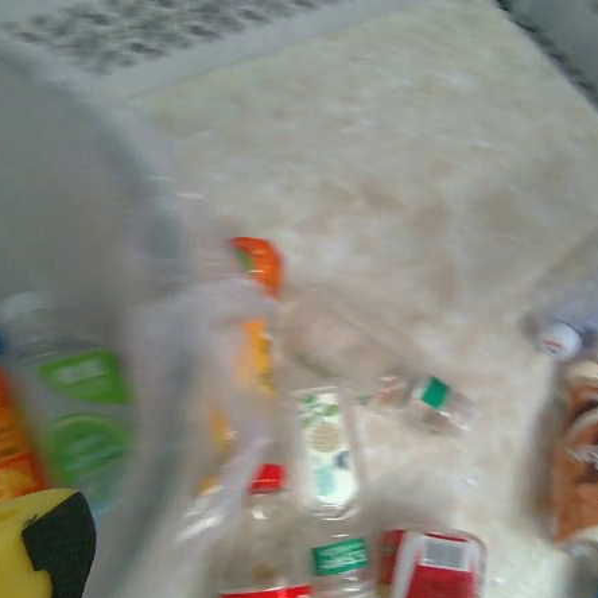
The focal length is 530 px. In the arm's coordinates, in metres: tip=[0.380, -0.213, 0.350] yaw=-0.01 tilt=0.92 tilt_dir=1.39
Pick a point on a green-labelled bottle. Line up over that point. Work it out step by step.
Green-labelled bottle: pixel (84, 404)
Spot straight below the gripper: (254, 565)
Gap right in the image ≈ -0.107 m
Gap up in the image ≈ 0.078 m
Image right, in the arm's axes = (cos(yaw), sin(yaw)) = (cos(-0.01), sin(-0.01)) = (1.000, -0.010)
Image up, in the arm's axes = (-sin(yaw), cos(yaw)) = (0.010, 1.000)
Move = gap right × image right + gap up × image up = -0.107 × (1.000, -0.010) + 0.078 × (0.010, 1.000) = (-0.106, 0.079) m
New position = tip + move = (0.380, -0.213) + (-0.106, 0.079) = (0.274, -0.134) m
Distance to move = √((-0.106)² + 0.079²) = 0.132 m
Lined up before the move (within 0.02 m)? 0.132 ≥ 0.02, so no
